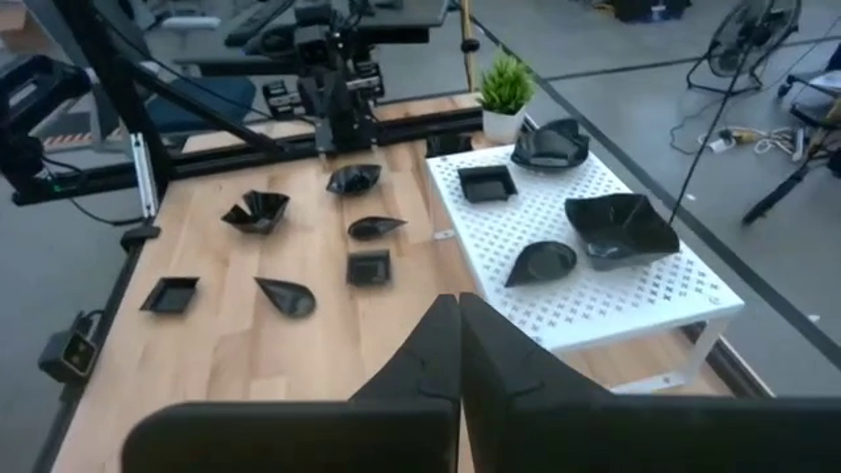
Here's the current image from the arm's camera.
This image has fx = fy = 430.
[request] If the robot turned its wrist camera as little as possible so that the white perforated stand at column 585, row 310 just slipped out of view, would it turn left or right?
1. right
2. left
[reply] 2.
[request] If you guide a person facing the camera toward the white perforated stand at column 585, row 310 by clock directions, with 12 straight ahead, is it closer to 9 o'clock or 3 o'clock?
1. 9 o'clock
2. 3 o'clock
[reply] 1.
